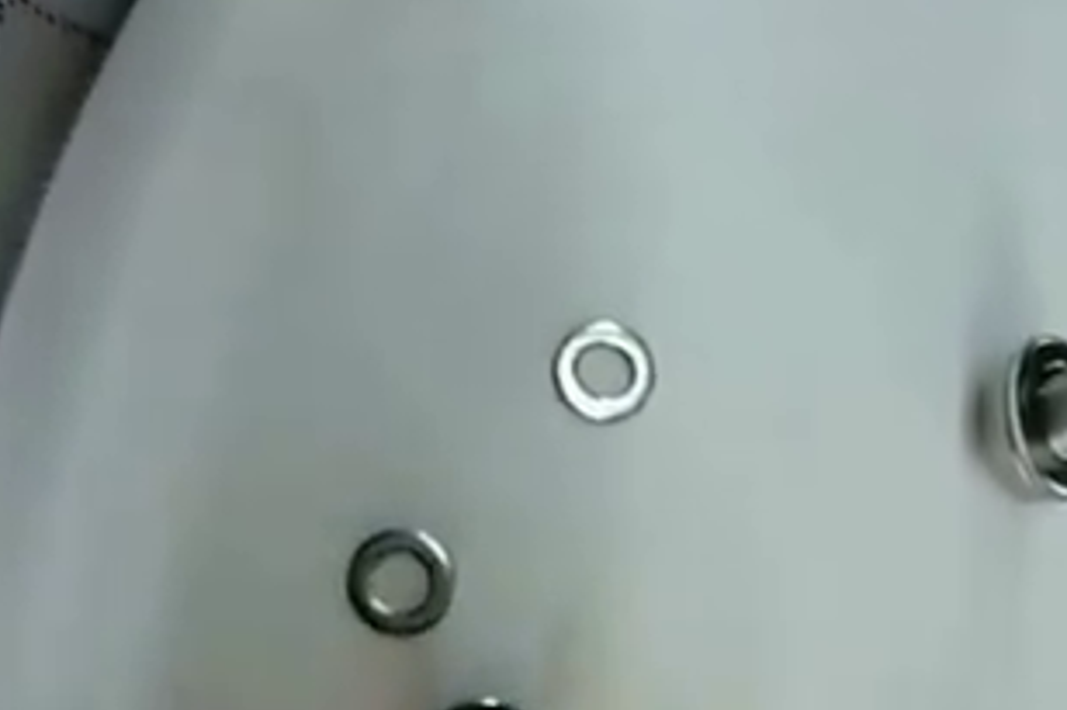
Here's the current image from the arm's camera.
**From this photo, how wide is the small washer @ (393, 545)?**
0.019 m

**Does the silver metal washer @ (601, 406) have a width larger than 0.0089 m? (Y/N)**
Y

